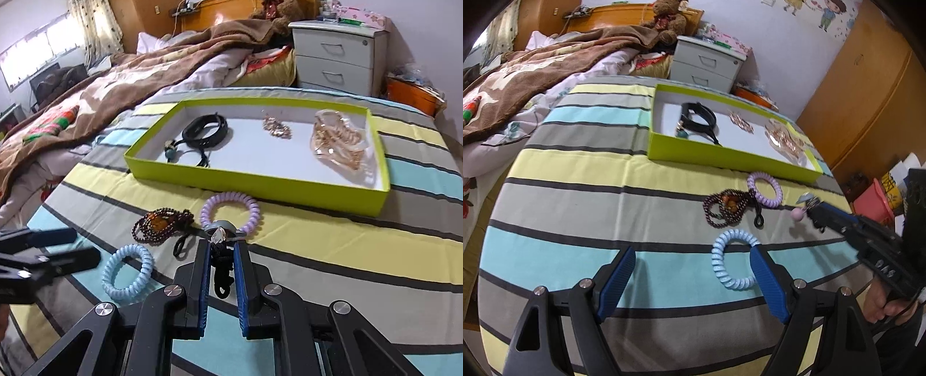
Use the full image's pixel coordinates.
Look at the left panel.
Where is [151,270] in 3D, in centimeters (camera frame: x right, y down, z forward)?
(-6.5, 6.7, 16.4)

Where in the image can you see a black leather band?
[209,129]

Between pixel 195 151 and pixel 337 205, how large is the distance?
0.586 feet

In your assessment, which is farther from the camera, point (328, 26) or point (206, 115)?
point (328, 26)

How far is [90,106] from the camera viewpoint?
2.623 feet

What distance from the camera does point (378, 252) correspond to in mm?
145

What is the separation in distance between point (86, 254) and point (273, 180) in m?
0.157

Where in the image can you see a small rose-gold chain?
[277, 128]

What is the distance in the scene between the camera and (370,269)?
0.452 ft

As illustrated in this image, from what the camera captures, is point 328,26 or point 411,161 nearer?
point 411,161

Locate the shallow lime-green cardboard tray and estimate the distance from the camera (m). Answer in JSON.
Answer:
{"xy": [258, 182], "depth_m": 0.187}

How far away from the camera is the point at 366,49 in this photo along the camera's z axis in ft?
2.117

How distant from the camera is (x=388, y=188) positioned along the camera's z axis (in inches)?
5.71

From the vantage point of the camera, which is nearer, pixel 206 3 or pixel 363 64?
pixel 363 64

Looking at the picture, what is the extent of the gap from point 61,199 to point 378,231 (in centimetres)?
39.8

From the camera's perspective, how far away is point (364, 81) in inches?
29.52

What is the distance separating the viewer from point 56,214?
0.246 meters

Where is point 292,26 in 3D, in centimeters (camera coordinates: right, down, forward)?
(28.5, -72.9, 78.7)

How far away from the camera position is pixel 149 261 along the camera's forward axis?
0.167 metres

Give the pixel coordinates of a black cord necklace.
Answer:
(222, 267)

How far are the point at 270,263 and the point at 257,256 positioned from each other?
1.2cm
